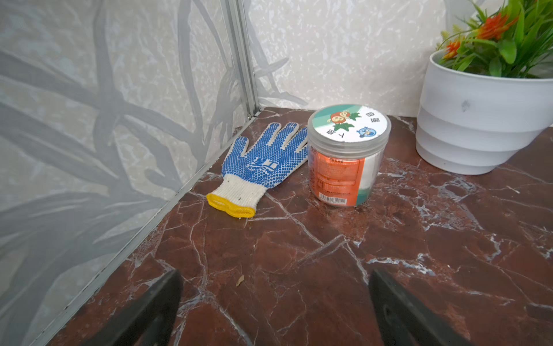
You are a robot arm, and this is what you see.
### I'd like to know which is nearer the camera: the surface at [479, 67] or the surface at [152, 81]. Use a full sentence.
Out of the surface at [479, 67] and the surface at [152, 81], closest to the camera is the surface at [479, 67].

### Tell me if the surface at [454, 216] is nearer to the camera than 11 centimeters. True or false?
false

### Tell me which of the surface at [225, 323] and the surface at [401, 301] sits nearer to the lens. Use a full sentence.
Of the surface at [225, 323] and the surface at [401, 301], the shallower in depth is the surface at [401, 301].

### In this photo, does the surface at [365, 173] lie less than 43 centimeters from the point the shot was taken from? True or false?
true

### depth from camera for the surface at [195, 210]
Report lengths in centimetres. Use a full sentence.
The estimated depth of the surface at [195, 210] from the camera is 25.3 centimeters.

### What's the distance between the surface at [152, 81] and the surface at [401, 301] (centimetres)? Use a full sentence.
The estimated distance from the surface at [401, 301] to the surface at [152, 81] is 35.6 centimeters.

